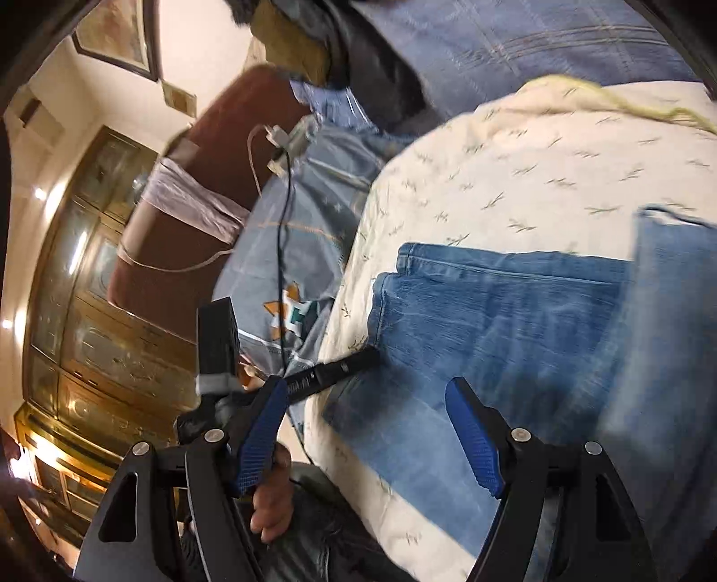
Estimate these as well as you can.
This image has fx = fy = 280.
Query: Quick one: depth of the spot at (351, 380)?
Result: 9.7 inches
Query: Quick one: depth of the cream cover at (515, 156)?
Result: 8.7 inches
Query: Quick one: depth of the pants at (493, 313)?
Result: 6.4 inches
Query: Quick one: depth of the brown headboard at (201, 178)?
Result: 26.8 inches
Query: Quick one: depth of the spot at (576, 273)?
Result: 4.9 inches
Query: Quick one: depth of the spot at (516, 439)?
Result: 2.8 inches
